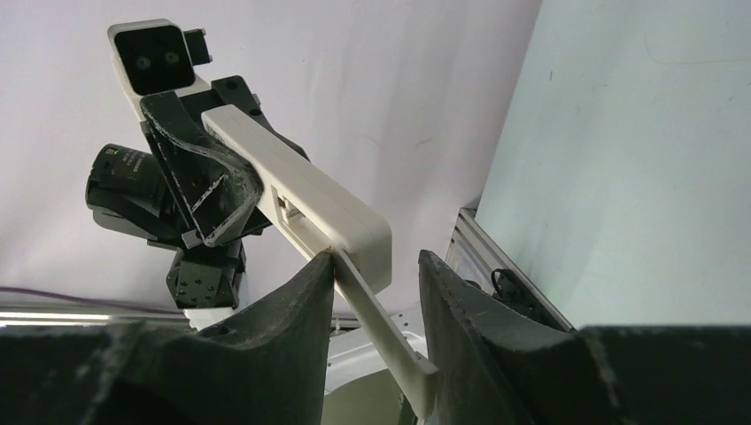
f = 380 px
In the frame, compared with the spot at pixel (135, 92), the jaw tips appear lower.
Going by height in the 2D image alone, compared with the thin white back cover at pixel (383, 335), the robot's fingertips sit higher.
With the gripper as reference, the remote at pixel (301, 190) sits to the left.
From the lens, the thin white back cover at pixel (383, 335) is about 12cm away.
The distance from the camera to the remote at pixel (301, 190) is 16cm.
